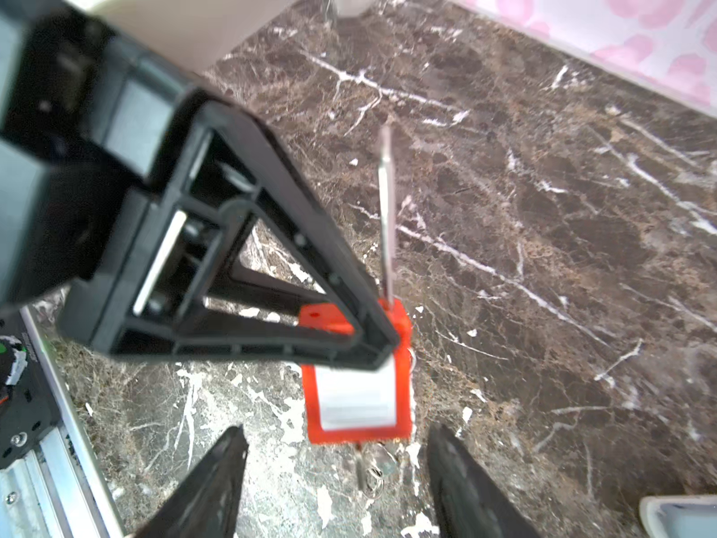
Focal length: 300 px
I wonder if the blurred key at (x=360, y=466) is further away from the camera than the spot at (x=675, y=203). Answer yes or no.
no

